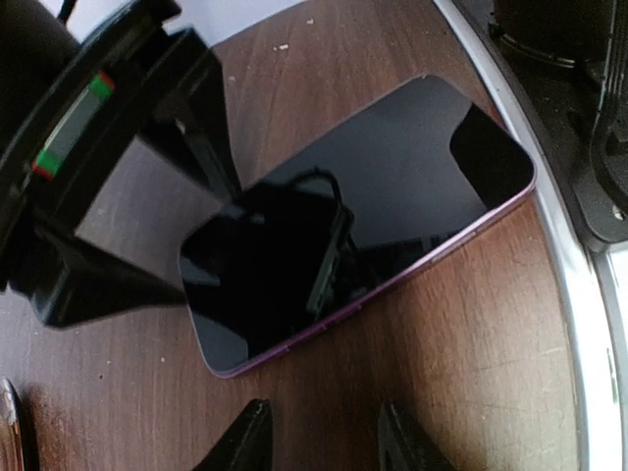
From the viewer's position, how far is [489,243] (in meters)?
0.10

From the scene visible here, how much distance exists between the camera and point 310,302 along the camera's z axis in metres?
0.12

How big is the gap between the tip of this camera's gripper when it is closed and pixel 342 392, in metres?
0.01

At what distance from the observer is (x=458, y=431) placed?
8.4 centimetres

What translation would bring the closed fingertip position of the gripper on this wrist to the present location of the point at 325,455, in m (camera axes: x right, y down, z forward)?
(0.000, 0.019, 0.004)

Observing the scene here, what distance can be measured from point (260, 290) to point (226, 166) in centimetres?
5.1

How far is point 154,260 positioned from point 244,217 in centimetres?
7.0

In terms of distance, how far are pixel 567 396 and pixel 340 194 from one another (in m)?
0.11

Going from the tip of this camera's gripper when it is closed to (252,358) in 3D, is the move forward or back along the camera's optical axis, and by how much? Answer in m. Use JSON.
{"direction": "forward", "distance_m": 0.025}

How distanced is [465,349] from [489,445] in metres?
0.03

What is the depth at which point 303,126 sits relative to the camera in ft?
0.52

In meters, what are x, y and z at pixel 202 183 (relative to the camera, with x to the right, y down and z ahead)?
(-0.056, -0.029, 0.145)

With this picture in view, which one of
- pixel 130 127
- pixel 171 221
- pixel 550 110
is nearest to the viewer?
pixel 130 127

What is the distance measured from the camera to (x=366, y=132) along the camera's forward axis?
0.13 meters

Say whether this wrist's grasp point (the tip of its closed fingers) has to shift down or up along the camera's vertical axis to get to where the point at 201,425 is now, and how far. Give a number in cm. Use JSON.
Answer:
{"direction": "down", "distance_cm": 2.4}

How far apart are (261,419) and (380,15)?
21.9 centimetres

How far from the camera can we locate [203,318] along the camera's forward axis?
0.14 meters

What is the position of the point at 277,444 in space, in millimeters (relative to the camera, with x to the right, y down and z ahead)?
(-17, 73, 106)

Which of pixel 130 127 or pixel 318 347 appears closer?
pixel 130 127

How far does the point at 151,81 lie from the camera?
0.08 m

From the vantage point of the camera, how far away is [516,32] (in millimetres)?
101

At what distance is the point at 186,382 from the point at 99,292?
0.07m

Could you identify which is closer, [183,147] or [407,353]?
[407,353]

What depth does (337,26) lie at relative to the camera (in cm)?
18.4

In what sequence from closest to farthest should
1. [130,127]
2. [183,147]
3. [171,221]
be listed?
1. [130,127]
2. [183,147]
3. [171,221]

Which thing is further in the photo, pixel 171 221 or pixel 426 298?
pixel 171 221

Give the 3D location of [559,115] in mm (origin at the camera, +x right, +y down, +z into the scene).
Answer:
(88, -49, 95)
